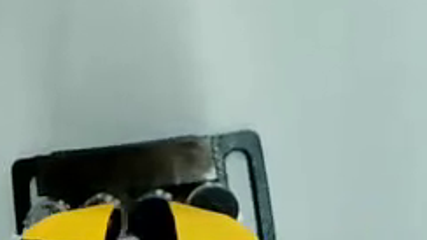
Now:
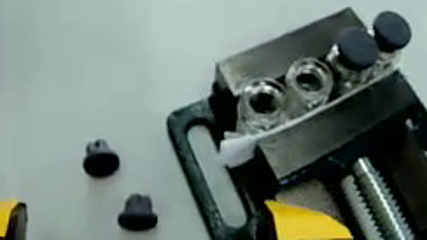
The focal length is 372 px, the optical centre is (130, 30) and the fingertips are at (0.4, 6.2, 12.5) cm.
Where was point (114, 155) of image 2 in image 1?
out of view
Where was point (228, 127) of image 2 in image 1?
[67, 196]
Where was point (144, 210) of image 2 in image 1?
out of view
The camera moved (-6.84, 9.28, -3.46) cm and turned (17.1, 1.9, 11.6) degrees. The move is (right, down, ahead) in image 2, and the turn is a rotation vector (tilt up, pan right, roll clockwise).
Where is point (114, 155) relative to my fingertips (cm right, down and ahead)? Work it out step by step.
Same point in image 1: out of view, so can't triangulate
Estimated depth: about 17.8 cm
Right of the camera: about -0.8 cm
Down from the camera: about 6.2 cm
Offset = (right, down, depth) - fingertips = (-0.8, 6.2, 17.8) - (0.4, 6.2, 12.5) = (-1.2, 0.0, 5.3) cm
Between the fingers? no
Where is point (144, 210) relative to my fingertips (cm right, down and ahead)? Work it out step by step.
Same point in image 1: out of view, so can't triangulate
Estimated depth: about 15.6 cm
Right of the camera: about 0.6 cm
Down from the camera: about 8.3 cm
Offset = (right, down, depth) - fingertips = (0.6, 8.3, 15.6) - (0.4, 6.2, 12.5) = (0.2, 2.1, 3.1) cm
Between the fingers? no
